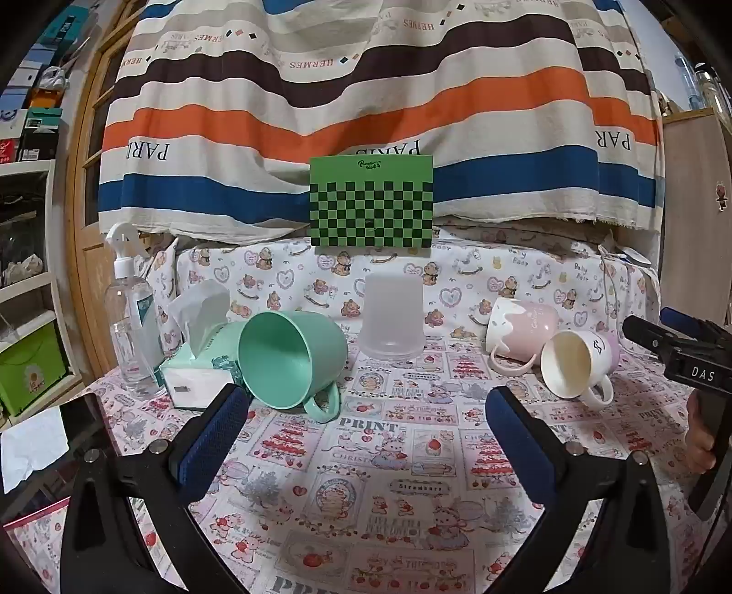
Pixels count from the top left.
Query: Which one is closer up, the tissue box @ (197, 370) or the green checkered box @ (372, 204)?
Result: Of the two, the tissue box @ (197, 370) and the green checkered box @ (372, 204), the one nearest the camera is the tissue box.
Query: What's the z-distance of the mint green mug @ (293, 359) from the camera, in cm? Roughly is fine.
Result: The camera is separated from the mint green mug @ (293, 359) by 30cm.
Query: Please tell me the depth of the patterned cloth @ (366, 480) as seen from the camera. I need it in cm. Roughly is fine.
Result: Along the camera's viewing axis, the patterned cloth @ (366, 480) is 18cm out.
Query: Who's farther from the camera here, the pink mug @ (522, 329) or the spray bottle @ (131, 320)?
Result: In this photo, of the pink mug @ (522, 329) and the spray bottle @ (131, 320), the more distant one is the pink mug.
Query: How far is the point at (565, 422) from me, looking through this camera, in cm? Roughly is fine.
Result: The camera is separated from the point at (565, 422) by 22cm.
Query: How far back from the lens is the translucent plastic cup @ (391, 318), in cm? Roughly is fine.
Result: The estimated depth of the translucent plastic cup @ (391, 318) from the camera is 37cm.
Query: What's the camera's distance to the white-and-pink mug @ (577, 361), in cm? Roughly is fine.
Result: In this image, the depth of the white-and-pink mug @ (577, 361) is roughly 27cm.
Query: How long would a straight line from the green checkered box @ (372, 204) to the point at (196, 103) be, in cm? Roughly is fine.
Result: The real-world distance between the green checkered box @ (372, 204) and the point at (196, 103) is approximately 39cm.
